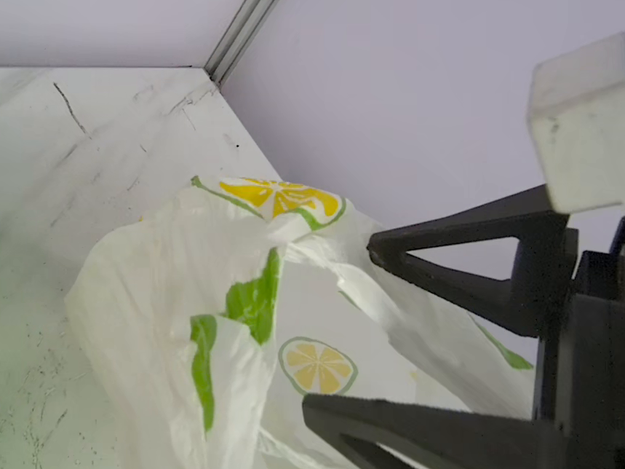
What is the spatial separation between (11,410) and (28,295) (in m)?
0.09

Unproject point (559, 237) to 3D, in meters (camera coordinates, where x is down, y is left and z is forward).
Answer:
(0.001, -0.086, 0.199)

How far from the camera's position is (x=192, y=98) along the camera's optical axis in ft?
2.23

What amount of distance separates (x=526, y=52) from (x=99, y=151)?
48.8 cm

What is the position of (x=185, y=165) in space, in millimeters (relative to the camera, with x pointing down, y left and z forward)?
(-79, 159, 587)

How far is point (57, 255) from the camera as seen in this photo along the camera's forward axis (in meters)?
0.40

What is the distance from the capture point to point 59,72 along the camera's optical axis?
0.53 metres

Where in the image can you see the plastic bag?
(183,298)

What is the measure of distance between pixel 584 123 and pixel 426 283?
4.41 inches

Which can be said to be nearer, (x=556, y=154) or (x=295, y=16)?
(x=556, y=154)

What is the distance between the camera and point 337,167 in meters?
0.75

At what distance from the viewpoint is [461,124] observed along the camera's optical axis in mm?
661

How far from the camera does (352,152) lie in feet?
2.42

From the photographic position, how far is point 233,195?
17.6 centimetres

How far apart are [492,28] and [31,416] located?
60.7 cm

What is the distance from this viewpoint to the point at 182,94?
2.199 feet

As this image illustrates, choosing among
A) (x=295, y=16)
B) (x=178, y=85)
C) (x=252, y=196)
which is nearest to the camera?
(x=252, y=196)

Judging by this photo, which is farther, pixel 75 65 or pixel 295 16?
pixel 295 16
